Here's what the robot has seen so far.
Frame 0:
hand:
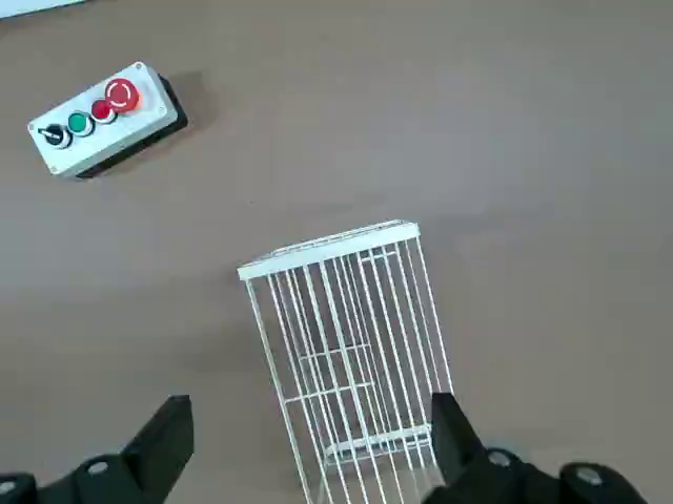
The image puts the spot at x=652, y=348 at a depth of 0.552 meters.
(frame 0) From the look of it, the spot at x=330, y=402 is 0.583 meters from the camera.
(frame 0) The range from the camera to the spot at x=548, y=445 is 0.573 meters.
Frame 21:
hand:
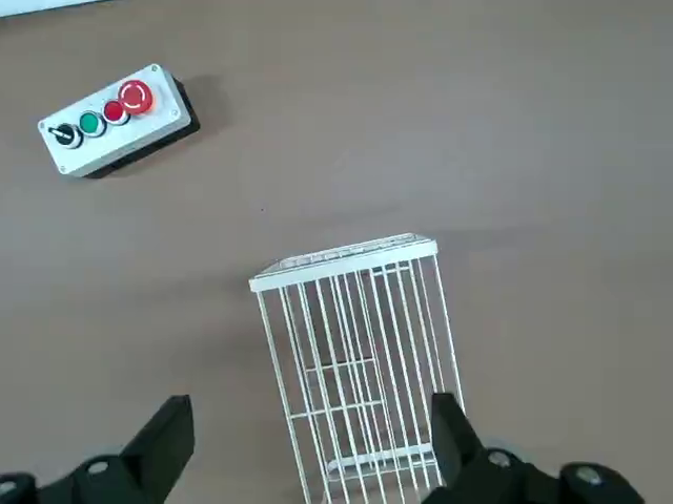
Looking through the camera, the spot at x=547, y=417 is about 0.556 meters away.
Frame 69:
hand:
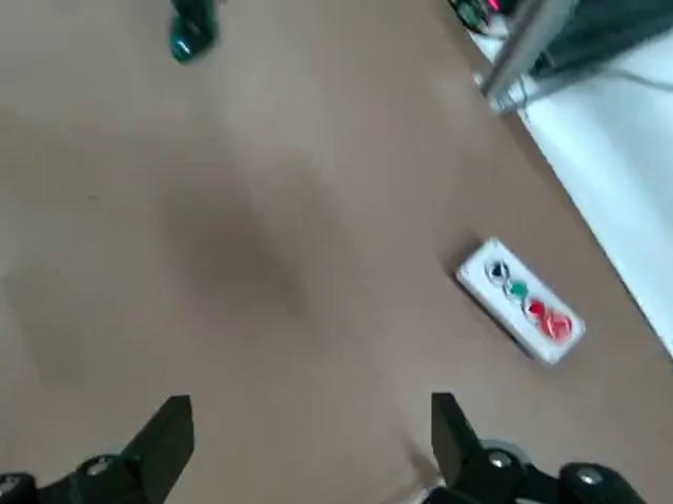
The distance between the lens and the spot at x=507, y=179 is 0.638 meters.
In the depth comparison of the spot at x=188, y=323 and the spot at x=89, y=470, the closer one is the spot at x=89, y=470.
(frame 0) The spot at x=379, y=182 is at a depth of 0.548 meters.
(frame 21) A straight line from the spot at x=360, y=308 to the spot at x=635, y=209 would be 0.382 meters long.
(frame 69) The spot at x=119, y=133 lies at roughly 0.666 meters from the camera.
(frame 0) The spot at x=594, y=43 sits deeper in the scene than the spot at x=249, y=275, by 0.124 meters.
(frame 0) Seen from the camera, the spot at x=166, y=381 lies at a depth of 0.591 meters.
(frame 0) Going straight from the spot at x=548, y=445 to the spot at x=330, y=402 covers 0.315 meters.
